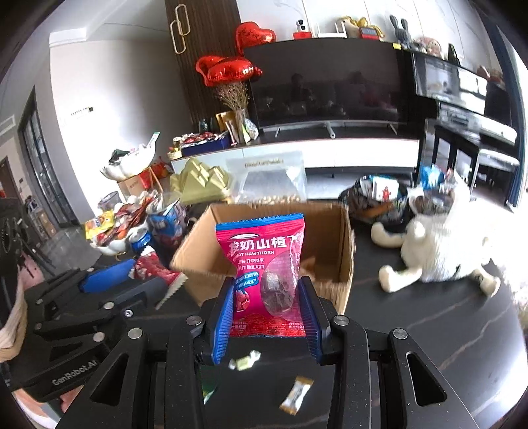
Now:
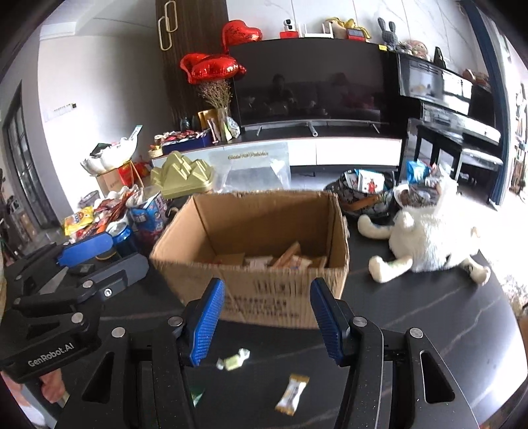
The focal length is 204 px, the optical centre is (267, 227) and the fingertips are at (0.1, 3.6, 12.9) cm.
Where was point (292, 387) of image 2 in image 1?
[297, 388]
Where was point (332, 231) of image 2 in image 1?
[343, 242]
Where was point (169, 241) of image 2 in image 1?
[187, 251]
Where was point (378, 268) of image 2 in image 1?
[387, 278]
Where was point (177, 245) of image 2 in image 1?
[195, 254]
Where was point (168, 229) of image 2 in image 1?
[187, 239]
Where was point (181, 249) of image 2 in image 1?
[200, 258]
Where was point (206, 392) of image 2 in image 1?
[217, 390]
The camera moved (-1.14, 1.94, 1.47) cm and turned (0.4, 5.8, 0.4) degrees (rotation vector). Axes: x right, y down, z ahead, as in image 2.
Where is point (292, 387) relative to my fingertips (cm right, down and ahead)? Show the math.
Same point in image 1: (297, 388)
Lens distortion: too large to triangulate
Depth ≈ 20.4 cm
Right of the camera ≈ 3.4 cm
Down from the camera ≈ 21.0 cm
Offset = (right, down, depth) - fingertips = (3.4, 21.0, 20.4) - (0.1, 3.6, 12.9) = (3.3, 17.4, 7.5) cm
Between the fingers? no
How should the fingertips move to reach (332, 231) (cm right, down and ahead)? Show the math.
Same point in image 1: (343, 242)
Lens distortion: too large to triangulate
Depth ≈ 29.1 cm
Right of the camera ≈ 9.7 cm
Down from the camera ≈ 0.6 cm
Offset = (right, down, depth) - fingertips = (9.7, 0.6, 29.1) - (0.1, 3.6, 12.9) = (9.6, -3.0, 16.2) cm
Between the fingers? no
